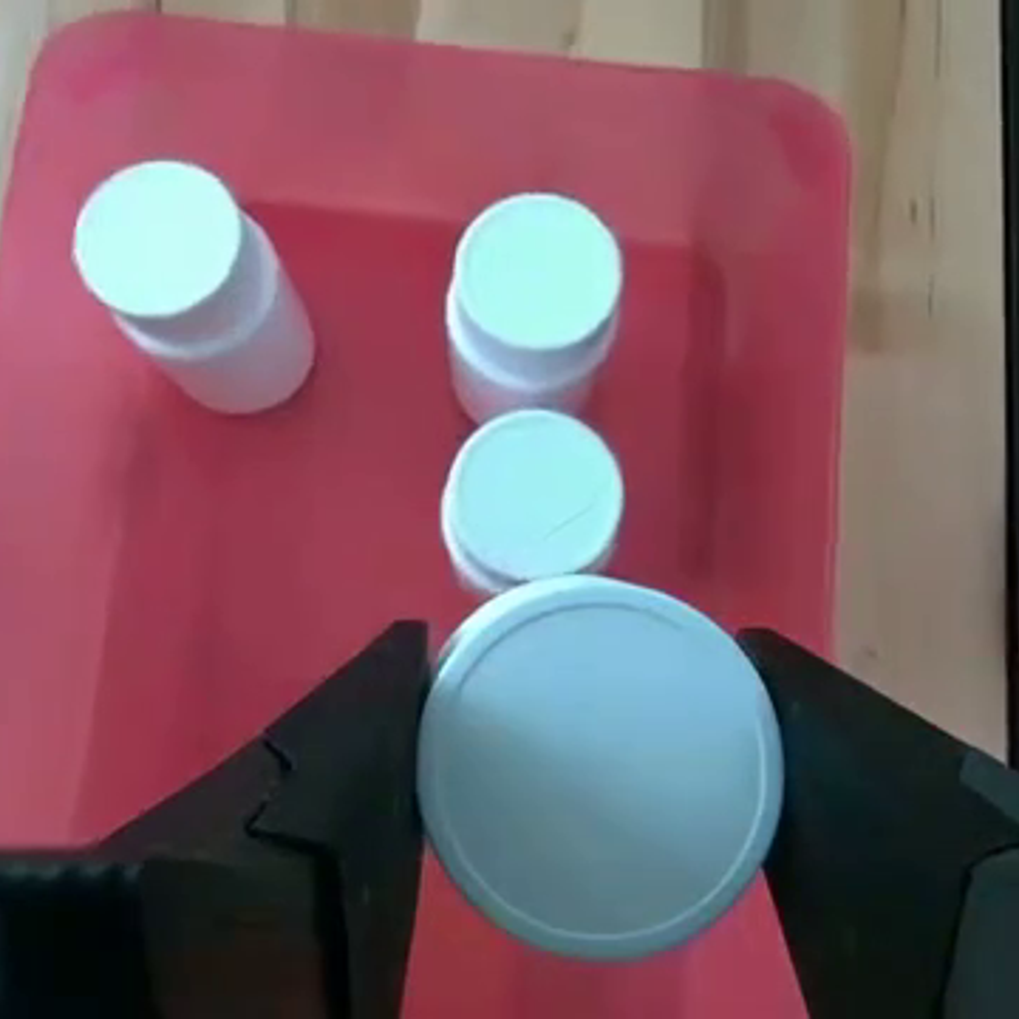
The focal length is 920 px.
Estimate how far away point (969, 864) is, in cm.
6.1
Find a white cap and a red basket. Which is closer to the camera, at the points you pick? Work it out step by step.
White cap: at (598, 734), depth ≈ 8.7 cm
Red basket: at (188, 550), depth ≈ 25.4 cm
Comparison: 8.7 < 25.4
Closer to the camera: white cap
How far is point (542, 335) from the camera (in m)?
0.190
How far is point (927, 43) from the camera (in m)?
0.284
